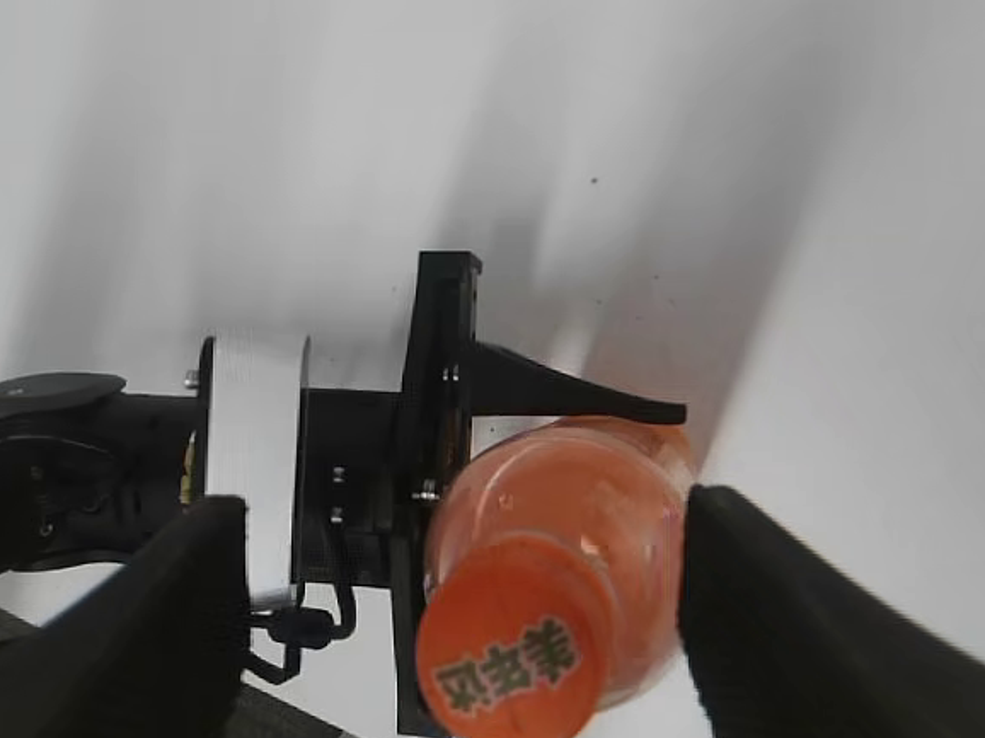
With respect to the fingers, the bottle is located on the right.
